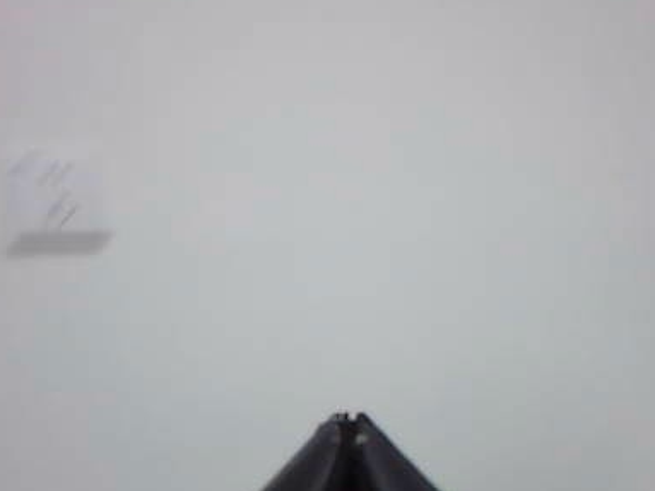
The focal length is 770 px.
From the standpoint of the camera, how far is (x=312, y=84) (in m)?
0.835

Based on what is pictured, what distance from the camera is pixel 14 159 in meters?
0.728

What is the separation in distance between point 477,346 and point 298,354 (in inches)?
7.97

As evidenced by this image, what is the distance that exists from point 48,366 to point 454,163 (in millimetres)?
468

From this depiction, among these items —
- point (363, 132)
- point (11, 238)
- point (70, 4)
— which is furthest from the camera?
point (363, 132)

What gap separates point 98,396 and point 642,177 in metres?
0.652

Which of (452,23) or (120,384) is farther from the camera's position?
(452,23)

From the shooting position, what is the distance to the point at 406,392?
2.646 feet

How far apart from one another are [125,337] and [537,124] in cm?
51.3

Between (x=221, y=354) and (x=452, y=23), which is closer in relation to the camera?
(x=221, y=354)

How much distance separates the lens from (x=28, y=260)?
28.15 inches

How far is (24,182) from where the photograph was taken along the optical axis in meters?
0.727

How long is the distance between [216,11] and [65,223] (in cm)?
27.1

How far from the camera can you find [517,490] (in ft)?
2.697

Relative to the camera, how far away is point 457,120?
87.1 cm

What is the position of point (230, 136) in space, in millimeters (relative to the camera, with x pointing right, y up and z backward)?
(-99, 111, -799)

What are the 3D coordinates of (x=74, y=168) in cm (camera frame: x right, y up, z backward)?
(-23.8, 7.2, -74.3)

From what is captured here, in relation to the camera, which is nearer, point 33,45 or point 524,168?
point 33,45

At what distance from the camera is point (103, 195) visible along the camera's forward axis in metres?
0.748

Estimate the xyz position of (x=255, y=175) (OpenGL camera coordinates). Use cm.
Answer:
(-7.3, 7.2, -80.0)

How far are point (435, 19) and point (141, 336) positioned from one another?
0.476 meters

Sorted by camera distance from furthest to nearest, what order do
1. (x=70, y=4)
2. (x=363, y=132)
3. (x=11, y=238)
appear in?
(x=363, y=132)
(x=70, y=4)
(x=11, y=238)

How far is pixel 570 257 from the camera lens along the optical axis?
88.0cm
